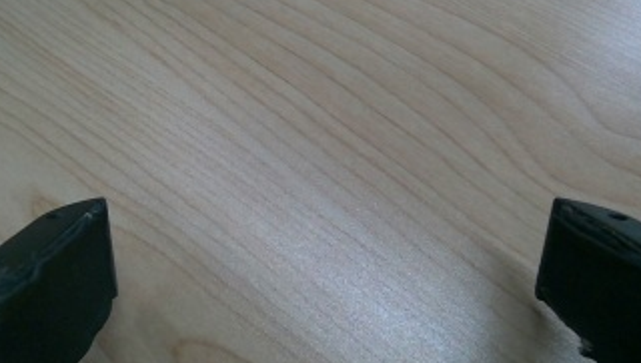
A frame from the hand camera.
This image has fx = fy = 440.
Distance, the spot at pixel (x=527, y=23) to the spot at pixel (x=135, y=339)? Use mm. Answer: ~152 millimeters
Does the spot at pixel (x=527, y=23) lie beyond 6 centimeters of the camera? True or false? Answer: True
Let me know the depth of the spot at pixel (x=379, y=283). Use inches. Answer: Roughly 4.2 inches from the viewpoint.
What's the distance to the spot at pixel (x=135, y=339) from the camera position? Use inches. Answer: About 3.8 inches from the camera.
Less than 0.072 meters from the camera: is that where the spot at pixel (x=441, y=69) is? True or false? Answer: False
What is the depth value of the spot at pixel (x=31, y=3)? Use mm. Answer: The camera is 151 millimeters from the spot at pixel (x=31, y=3).
